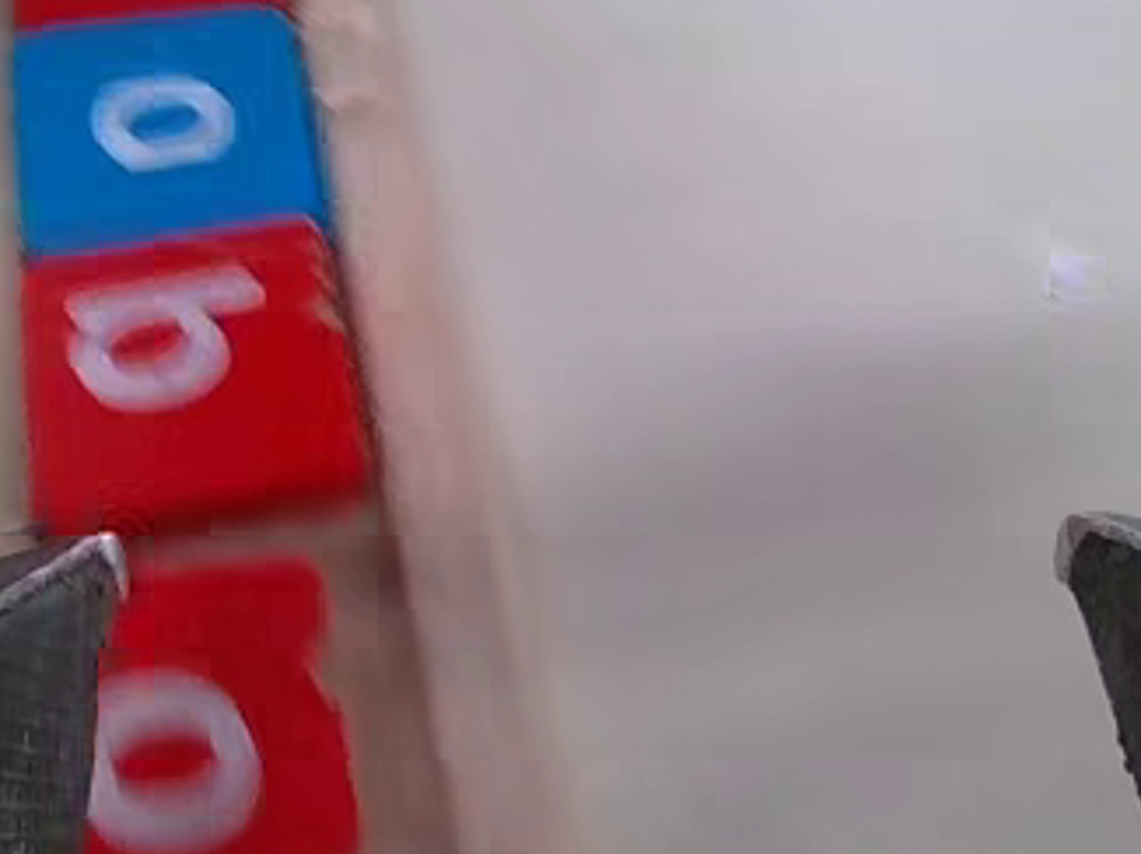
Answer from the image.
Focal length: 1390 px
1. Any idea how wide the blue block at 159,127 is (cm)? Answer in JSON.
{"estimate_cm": 3.0}
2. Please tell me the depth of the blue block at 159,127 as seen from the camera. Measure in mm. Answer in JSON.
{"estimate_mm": 142}
